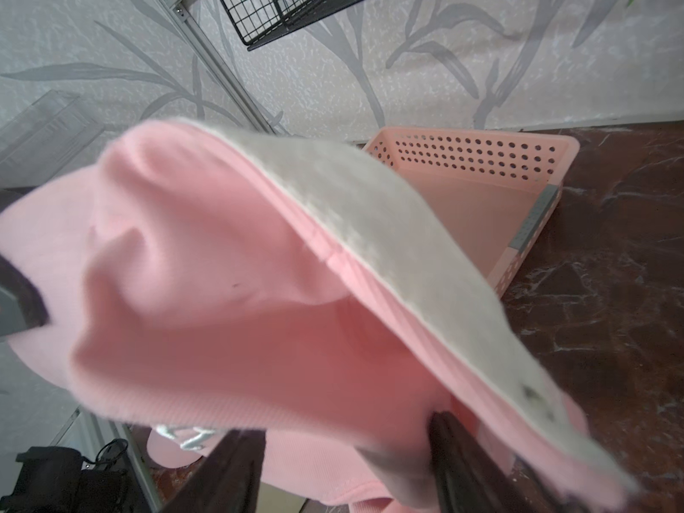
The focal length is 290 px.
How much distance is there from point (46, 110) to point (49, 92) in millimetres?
31

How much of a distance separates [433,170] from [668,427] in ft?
1.273

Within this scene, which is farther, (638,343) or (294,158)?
(638,343)

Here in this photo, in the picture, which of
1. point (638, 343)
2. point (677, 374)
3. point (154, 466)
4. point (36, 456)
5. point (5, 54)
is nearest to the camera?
point (677, 374)

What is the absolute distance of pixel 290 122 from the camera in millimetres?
797

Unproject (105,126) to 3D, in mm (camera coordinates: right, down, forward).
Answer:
(-505, -258, 621)

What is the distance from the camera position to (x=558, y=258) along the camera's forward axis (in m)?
0.333

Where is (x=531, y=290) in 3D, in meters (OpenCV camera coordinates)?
(0.218, 0.037, 0.329)

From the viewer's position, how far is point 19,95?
528 mm

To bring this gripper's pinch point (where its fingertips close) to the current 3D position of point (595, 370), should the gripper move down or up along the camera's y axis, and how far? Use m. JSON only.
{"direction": "down", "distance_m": 0.048}

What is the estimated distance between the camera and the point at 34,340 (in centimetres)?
13.6

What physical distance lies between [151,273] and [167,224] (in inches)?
0.47

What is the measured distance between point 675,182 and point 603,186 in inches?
2.34

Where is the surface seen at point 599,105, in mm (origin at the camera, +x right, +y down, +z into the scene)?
(367, -200, 409)

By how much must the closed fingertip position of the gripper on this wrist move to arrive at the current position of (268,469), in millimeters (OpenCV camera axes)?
(-38, 48, 49)

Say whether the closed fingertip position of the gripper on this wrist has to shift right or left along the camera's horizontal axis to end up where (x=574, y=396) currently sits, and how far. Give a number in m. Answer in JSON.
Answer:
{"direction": "right", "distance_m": 0.214}

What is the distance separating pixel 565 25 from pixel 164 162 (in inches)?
20.13

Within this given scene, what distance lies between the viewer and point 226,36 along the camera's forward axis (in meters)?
0.670

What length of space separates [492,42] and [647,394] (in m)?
0.439

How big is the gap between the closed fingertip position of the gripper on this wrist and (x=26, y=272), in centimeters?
13.6

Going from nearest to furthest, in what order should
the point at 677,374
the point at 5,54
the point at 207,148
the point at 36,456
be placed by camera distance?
1. the point at 207,148
2. the point at 677,374
3. the point at 36,456
4. the point at 5,54

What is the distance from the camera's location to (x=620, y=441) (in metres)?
0.236

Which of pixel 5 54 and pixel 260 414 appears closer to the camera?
pixel 260 414

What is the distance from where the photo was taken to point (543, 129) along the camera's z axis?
45.9 cm

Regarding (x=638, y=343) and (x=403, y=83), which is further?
(x=403, y=83)

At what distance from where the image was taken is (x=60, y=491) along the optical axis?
0.381 metres

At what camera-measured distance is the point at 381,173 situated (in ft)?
0.263
